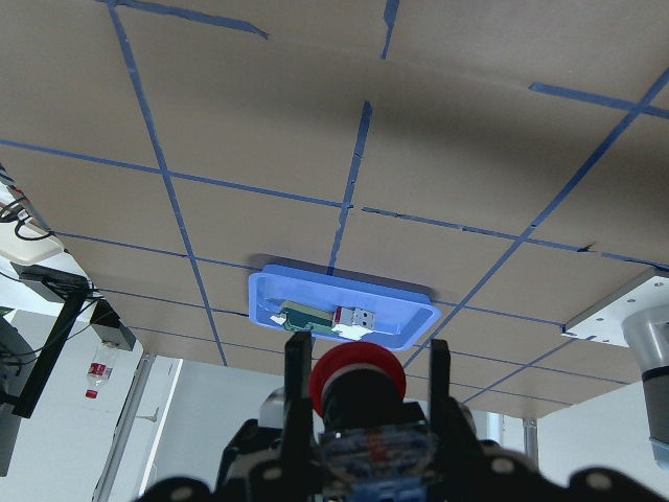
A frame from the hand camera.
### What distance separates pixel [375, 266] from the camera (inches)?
~30.4 in.

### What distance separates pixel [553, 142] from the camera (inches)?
~19.3 in.

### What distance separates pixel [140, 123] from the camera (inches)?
~21.6 in.

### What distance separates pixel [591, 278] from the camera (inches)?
~28.0 in.

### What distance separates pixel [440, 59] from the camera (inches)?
~16.6 in.

